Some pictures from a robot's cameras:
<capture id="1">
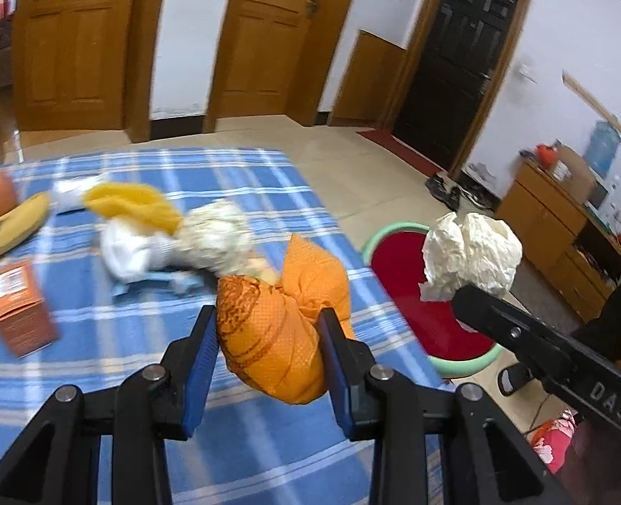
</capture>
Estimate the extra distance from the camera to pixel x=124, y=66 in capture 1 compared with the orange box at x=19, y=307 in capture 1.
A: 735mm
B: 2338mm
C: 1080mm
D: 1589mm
C
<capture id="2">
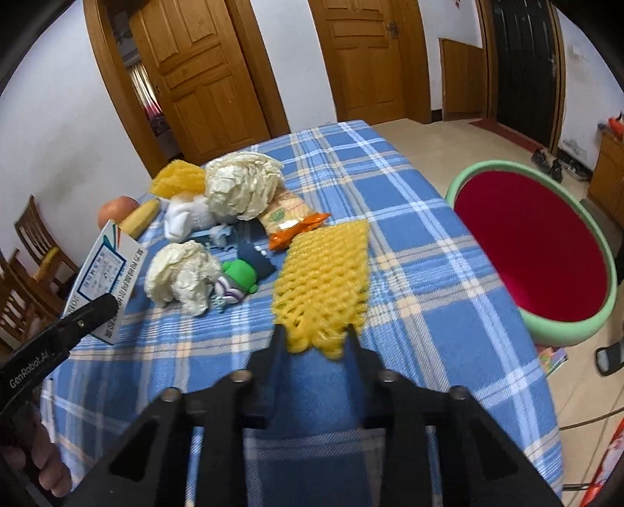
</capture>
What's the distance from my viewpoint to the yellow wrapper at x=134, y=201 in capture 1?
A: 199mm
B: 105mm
A
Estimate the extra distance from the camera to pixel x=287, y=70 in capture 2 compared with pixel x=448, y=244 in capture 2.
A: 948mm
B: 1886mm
A
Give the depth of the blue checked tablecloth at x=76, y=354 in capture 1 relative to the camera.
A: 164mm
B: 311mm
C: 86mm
A
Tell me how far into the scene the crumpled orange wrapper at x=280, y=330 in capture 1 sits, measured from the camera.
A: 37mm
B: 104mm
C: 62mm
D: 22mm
B
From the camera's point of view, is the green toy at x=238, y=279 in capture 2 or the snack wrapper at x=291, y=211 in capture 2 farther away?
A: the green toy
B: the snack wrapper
B
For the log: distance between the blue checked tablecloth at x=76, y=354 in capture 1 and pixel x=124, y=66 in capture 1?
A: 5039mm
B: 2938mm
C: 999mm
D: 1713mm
D
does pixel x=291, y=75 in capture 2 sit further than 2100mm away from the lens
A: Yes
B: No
B
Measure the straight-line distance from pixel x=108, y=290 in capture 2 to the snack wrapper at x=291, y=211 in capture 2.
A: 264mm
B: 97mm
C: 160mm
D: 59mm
C
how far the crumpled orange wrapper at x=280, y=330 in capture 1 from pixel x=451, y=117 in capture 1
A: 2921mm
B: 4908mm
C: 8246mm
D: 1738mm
A
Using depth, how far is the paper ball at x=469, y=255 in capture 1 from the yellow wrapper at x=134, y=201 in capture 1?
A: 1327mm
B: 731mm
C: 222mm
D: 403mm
C
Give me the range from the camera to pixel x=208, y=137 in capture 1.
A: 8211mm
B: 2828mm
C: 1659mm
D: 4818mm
C
